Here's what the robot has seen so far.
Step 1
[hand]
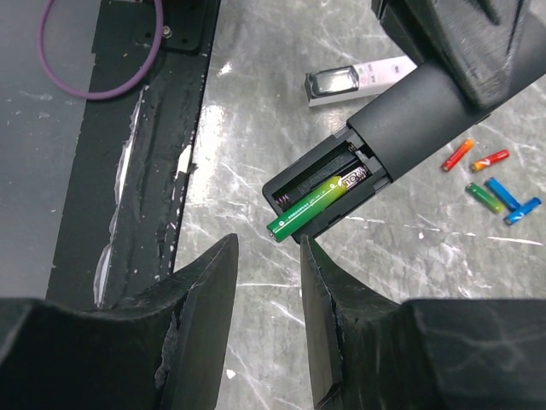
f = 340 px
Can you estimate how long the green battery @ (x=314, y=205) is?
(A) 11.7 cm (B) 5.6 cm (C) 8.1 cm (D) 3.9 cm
(B) 5.6 cm
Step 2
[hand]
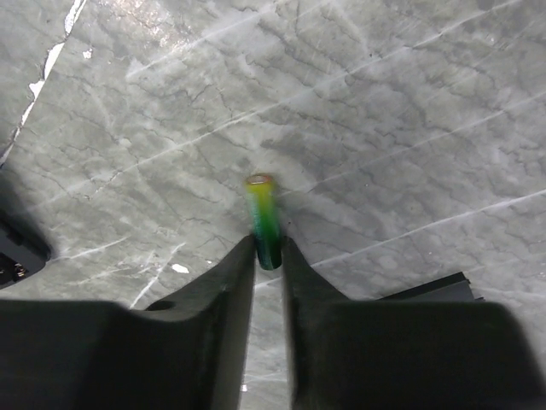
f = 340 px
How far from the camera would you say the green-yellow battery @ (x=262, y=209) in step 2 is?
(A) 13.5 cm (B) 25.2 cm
(A) 13.5 cm
